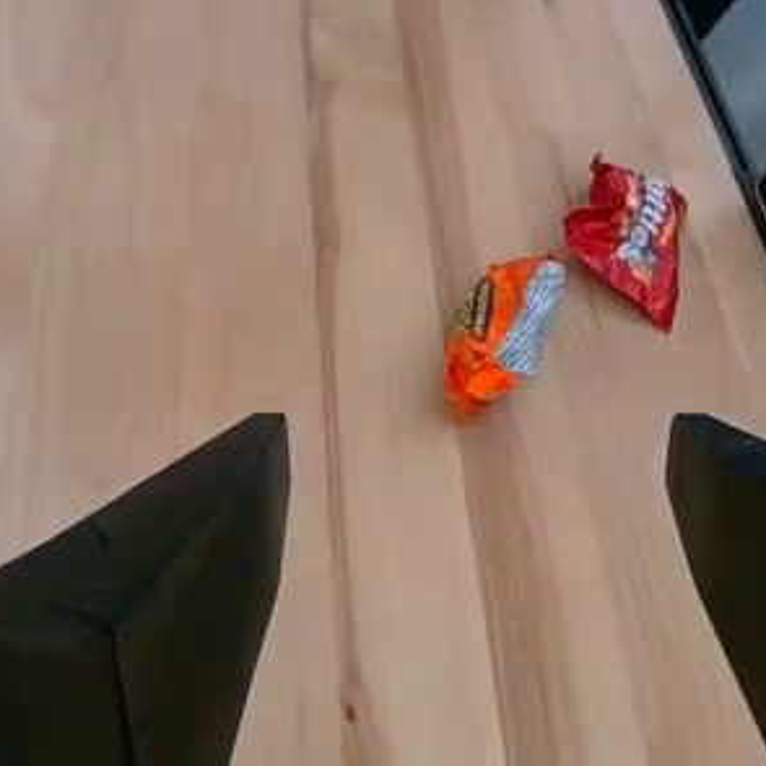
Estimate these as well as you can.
Input: Edge to edge, how wide is the red candy packet @ (624, 229)?
Output: Edge to edge, the red candy packet @ (624, 229) spans 53 millimetres.
